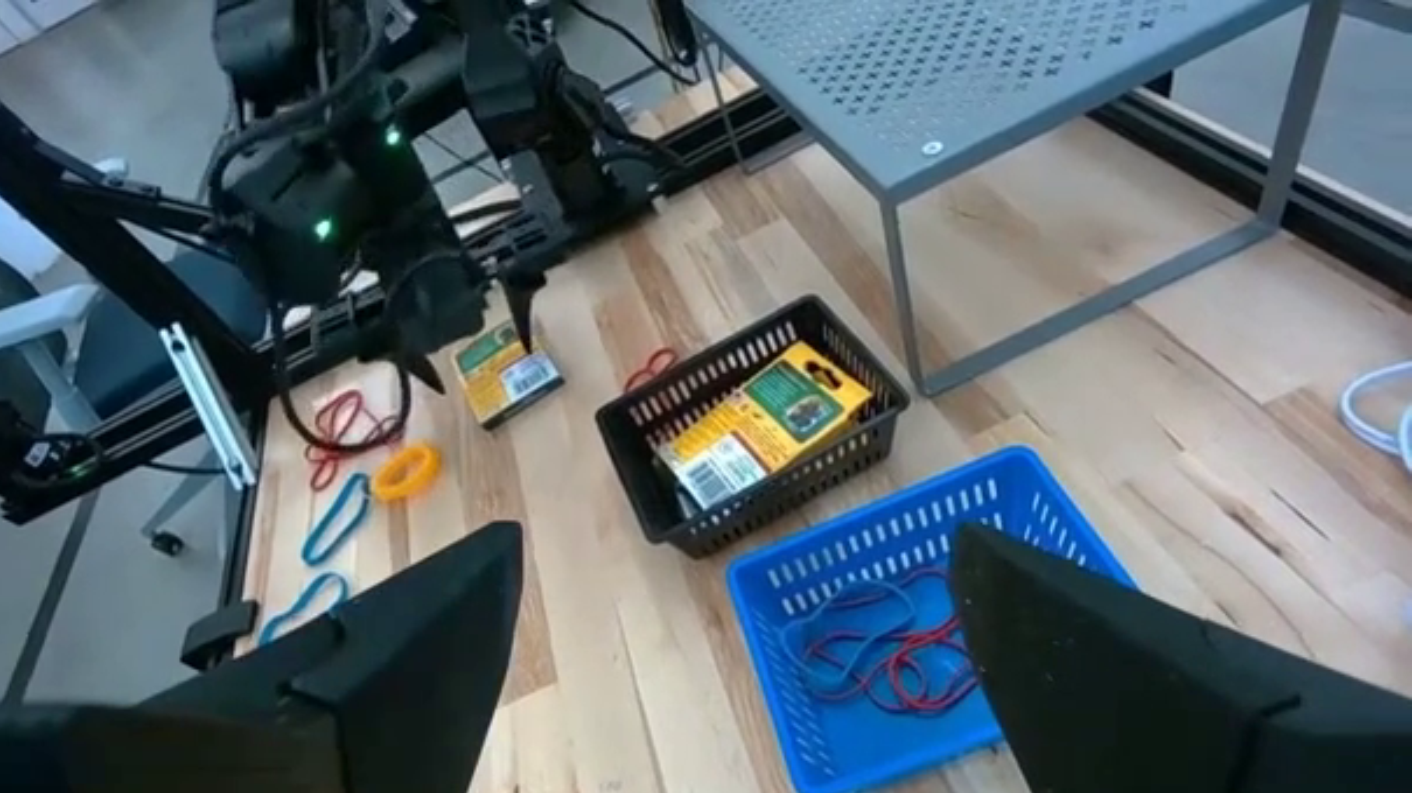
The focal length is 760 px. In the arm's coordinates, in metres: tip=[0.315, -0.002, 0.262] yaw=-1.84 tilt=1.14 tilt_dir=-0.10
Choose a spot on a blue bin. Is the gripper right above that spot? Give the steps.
Blue bin: at (855, 747)
Spot straight below the gripper: below the image
Error right in the image: about -0.020 m
Error up in the image: about 0.064 m
Image right, in the arm's axes = (cos(yaw), sin(yaw)) = (cos(-1.84), sin(-1.84)) = (-0.266, -0.964)
Image up, in the arm's axes = (-sin(yaw), cos(yaw)) = (0.964, -0.266)
Move = error right * image right + error up * image up = -0.020 * (-0.266, -0.964) + 0.064 * (0.964, -0.266) = (0.067, 0.002) m
New position = tip + move = (0.315, -0.002) + (0.067, 0.002) = (0.382, 0.000) m
Distance to move = sqrt(0.067^2 + 0.002^2) = 0.067 m
Lined up (within 0.02 m)? 0.067 >= 0.02, so no
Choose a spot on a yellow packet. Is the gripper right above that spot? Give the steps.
Yellow packet: at (797, 404)
Spot straight below the gripper: below the image
Error right in the image: about -0.018 m
Error up in the image: about 0.248 m
Image right, in the arm's axes = (cos(yaw), sin(yaw)) = (cos(-1.84), sin(-1.84)) = (-0.266, -0.964)
Image up, in the arm's axes = (-sin(yaw), cos(yaw)) = (0.964, -0.266)
Move = error right * image right + error up * image up = -0.018 * (-0.266, -0.964) + 0.248 * (0.964, -0.266) = (0.244, -0.049) m
New position = tip + move = (0.315, -0.002) + (0.244, -0.049) = (0.559, -0.051) m
Distance to move = sqrt(0.244^2 + (-0.049)^2) = 0.249 m
Lined up (within 0.02 m)? 0.249 >= 0.02, so no
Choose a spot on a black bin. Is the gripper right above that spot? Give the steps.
Black bin: at (668, 404)
Spot straight below the gripper: below the image
Error right in the image: about -0.095 m
Error up in the image: about 0.270 m
Image right, in the arm's axes = (cos(yaw), sin(yaw)) = (cos(-1.84), sin(-1.84)) = (-0.266, -0.964)
Image up, in the arm's axes = (-sin(yaw), cos(yaw)) = (0.964, -0.266)
Move = error right * image right + error up * image up = -0.095 * (-0.266, -0.964) + 0.270 * (0.964, -0.266) = (0.286, 0.020) m
New position = tip + move = (0.315, -0.002) + (0.286, 0.020) = (0.601, 0.018) m
Distance to move = sqrt(0.286^2 + 0.020^2) = 0.287 m
Lined up (within 0.02 m)? 0.287 >= 0.02, so no
